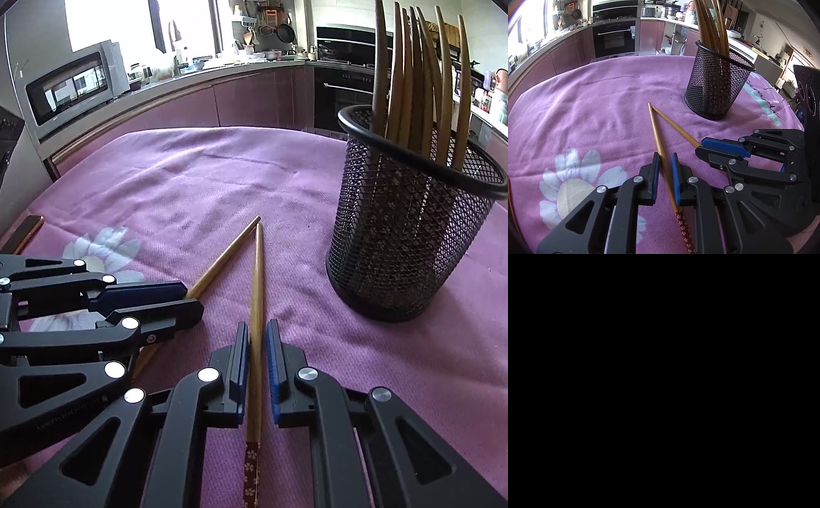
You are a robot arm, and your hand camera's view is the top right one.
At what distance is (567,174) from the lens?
9.3 centimetres

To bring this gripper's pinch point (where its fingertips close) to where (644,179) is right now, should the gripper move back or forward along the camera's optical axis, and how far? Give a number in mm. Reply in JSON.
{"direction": "back", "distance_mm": 51}

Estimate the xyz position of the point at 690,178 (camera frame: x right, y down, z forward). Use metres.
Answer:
(0.018, 0.037, 0.079)

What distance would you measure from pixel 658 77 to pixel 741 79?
0.497 ft

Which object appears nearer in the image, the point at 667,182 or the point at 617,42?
the point at 667,182

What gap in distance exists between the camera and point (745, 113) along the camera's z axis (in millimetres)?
193

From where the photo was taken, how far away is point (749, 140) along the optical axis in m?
0.104

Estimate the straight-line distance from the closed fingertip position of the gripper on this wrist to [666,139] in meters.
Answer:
0.021

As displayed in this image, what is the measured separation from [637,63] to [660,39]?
2.002m

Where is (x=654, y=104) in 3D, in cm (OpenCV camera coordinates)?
(-1.5, -3.3, 17.4)

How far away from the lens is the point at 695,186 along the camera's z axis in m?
0.071

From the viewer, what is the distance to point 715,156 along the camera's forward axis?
109 mm

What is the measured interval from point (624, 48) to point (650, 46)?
0.496 meters

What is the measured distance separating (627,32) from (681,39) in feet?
3.248

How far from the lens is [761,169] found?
0.069m

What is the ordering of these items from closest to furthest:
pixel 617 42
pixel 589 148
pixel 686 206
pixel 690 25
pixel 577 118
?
pixel 686 206 < pixel 589 148 < pixel 577 118 < pixel 690 25 < pixel 617 42

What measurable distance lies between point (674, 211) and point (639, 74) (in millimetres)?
229

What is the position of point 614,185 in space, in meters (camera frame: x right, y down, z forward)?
(-0.050, 0.058, 0.101)

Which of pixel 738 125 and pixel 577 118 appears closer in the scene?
pixel 577 118

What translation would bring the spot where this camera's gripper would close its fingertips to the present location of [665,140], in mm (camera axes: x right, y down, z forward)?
(0, -18, 9)

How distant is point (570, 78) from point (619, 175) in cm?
24.0

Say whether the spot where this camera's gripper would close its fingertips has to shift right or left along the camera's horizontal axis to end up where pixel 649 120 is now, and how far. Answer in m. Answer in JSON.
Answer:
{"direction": "left", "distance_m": 0.020}

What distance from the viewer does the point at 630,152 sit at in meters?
0.125

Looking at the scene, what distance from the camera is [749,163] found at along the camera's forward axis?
130mm

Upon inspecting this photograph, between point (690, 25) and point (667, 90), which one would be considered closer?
point (667, 90)

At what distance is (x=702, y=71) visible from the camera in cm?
13.3

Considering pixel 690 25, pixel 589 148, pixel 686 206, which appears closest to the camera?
pixel 686 206
